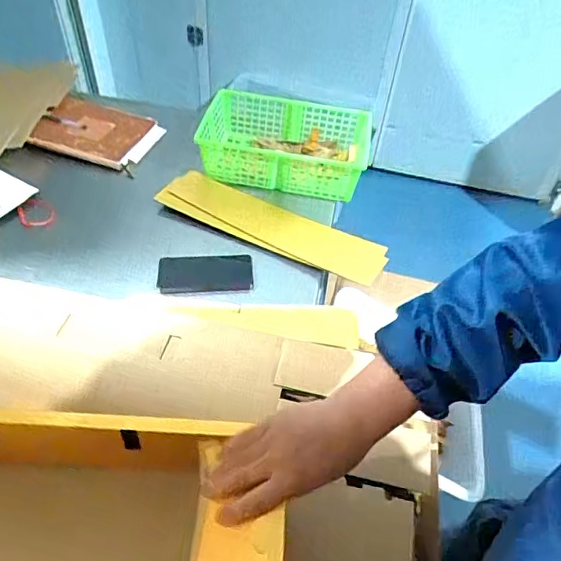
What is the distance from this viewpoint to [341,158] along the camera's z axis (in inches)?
42.45

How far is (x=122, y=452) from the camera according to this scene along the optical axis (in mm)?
486

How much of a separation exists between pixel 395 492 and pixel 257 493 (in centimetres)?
17.7

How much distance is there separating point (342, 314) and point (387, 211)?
3.858ft

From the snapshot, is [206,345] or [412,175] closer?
[206,345]

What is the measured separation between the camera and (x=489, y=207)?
6.420 feet

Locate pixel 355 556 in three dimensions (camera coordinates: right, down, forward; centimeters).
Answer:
(7.4, 27.1, 46.0)

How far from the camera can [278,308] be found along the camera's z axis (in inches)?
29.62

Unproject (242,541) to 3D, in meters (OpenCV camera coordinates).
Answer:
(-0.033, 0.227, 0.409)

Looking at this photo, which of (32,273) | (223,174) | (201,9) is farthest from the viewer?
(201,9)

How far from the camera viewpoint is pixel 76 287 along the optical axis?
2.681ft

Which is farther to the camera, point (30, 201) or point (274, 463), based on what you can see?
point (30, 201)

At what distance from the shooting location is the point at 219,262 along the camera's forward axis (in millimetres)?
829

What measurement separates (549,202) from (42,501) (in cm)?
209.3

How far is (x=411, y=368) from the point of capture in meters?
0.400

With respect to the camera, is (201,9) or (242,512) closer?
(242,512)

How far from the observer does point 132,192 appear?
96.4 cm

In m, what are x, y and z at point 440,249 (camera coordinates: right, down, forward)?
(0.630, -0.121, 1.875)

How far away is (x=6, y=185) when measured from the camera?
911 mm

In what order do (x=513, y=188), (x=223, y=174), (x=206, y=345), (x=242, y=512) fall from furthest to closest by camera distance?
(x=513, y=188) → (x=223, y=174) → (x=206, y=345) → (x=242, y=512)

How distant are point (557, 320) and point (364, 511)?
0.280 meters

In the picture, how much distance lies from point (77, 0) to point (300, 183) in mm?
1540

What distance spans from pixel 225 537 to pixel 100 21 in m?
2.113
